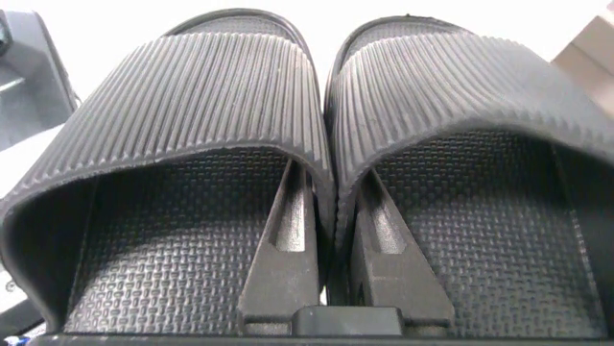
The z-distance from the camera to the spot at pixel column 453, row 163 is 4.9 inches.
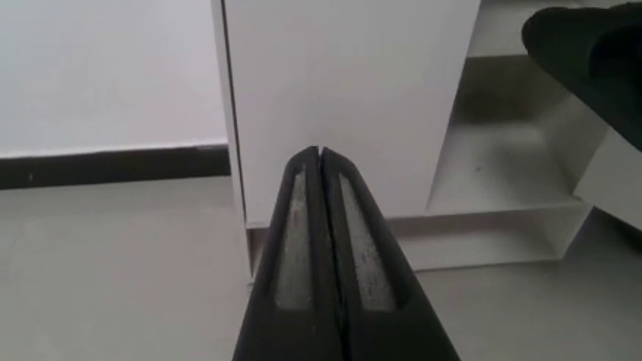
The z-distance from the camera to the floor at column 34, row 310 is 22.6 inches.
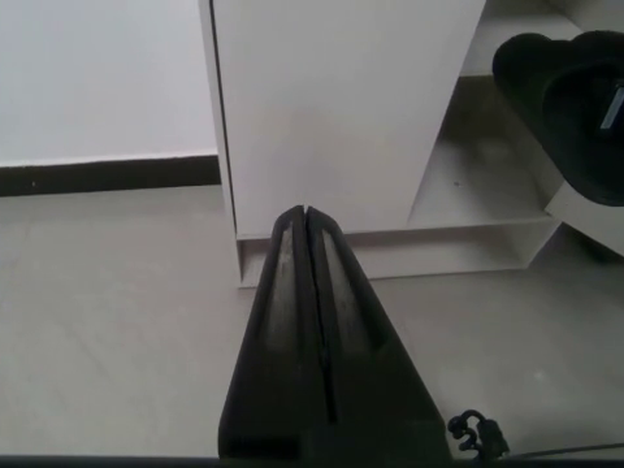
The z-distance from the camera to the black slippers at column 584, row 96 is 13.1 inches.
